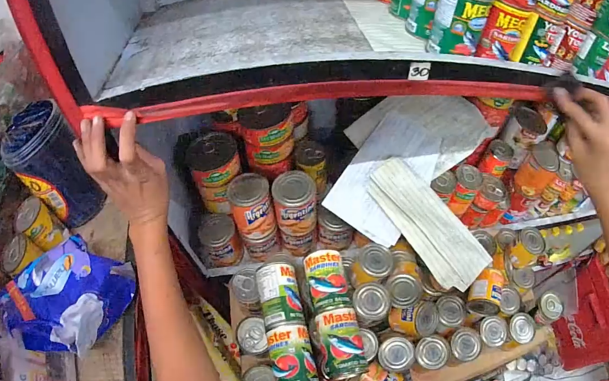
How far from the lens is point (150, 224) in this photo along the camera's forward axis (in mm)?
346

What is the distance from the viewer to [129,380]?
292 mm

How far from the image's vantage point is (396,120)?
1.728 feet

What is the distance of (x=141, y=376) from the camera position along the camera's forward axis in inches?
11.85

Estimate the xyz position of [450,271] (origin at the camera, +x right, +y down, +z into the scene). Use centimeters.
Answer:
(20.1, 10.9, 42.9)

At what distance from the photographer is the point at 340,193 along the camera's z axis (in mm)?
510

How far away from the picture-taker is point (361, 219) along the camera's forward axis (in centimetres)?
49.2

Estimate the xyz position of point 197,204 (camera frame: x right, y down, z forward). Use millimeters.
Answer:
(-187, 21, 574)

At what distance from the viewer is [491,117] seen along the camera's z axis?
0.529m

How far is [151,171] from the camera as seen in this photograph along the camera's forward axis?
1.082ft

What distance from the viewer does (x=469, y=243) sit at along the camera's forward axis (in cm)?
44.7

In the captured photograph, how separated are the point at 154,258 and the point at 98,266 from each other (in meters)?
0.065

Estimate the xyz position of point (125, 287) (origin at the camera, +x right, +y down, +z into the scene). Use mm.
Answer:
(-205, 100, 334)
